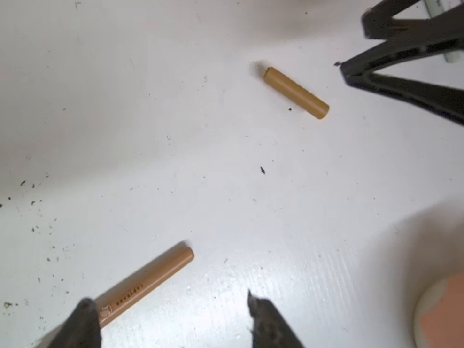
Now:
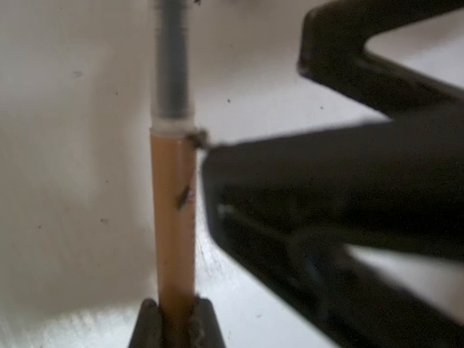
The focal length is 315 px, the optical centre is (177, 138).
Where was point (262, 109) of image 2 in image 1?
[315, 155]
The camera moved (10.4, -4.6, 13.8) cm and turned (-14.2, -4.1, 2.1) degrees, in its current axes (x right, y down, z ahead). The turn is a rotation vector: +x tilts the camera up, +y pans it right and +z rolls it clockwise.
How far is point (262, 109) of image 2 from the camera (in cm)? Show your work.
In image 1: (315, 155)
Lens distortion: small
With the camera's turn undone = (315, 155) rotated by (14.2, 4.1, -2.1) degrees = (345, 69)
Shift in x = 345 - 262 = 83 px
Pixels from centre = 345 - 177 = 168 px
Depth = (focal length * move right - pixels from centre * move ahead) / shift = (315 * 10.4 - 168 * 13.8) / 83 = (3276 - 2318.4) / 83 = 957.6 / 83 = 11.5 cm
